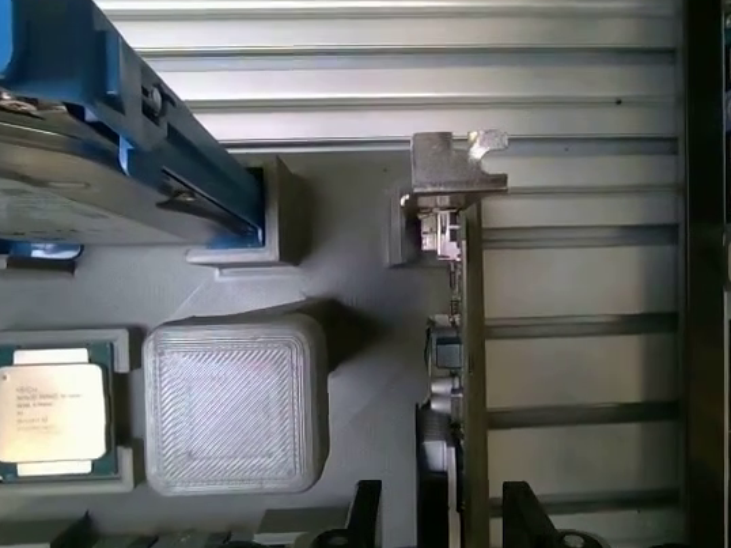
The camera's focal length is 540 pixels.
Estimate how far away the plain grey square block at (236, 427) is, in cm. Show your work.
Real span: about 2.8 cm
Edges: (234, 316), (238, 492)
Apparent span = sqrt((238 - 234)^2 + (492 - 316)^2) = 176 px
Depth = focal length * real span / apparent span = 540 * 2.8 / 176 = 8.6 cm
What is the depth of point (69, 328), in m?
0.216
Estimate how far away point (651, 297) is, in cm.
23.4
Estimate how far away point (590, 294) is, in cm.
23.4
